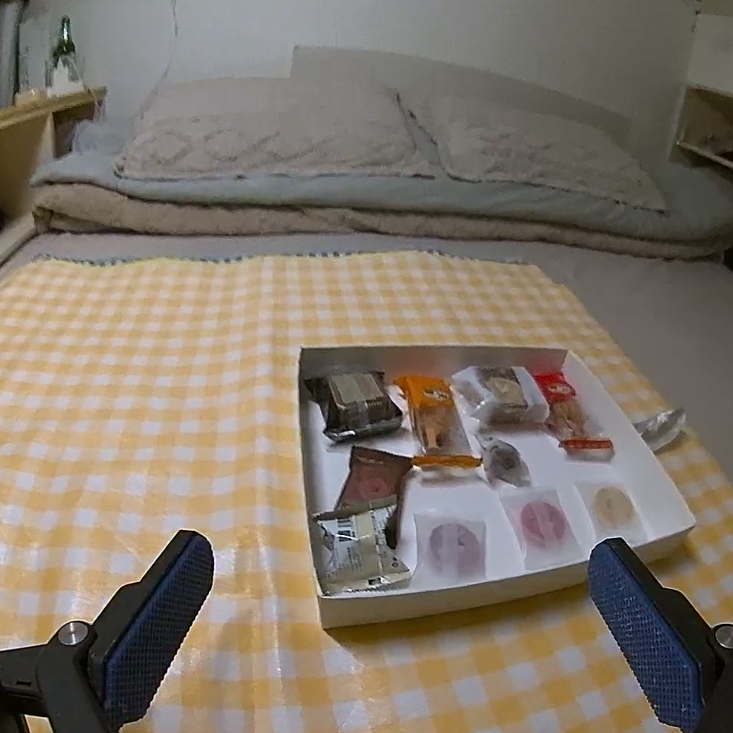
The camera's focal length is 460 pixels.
Q: Which direction, right or left, would you tug the yellow checked cloth @ (x=106, y=447) to get it farther from the middle of the image?
A: left
Q: Panning which way, right or left, would be sensible if you want the white shallow box @ (x=660, y=474) centred in the shot?
A: right
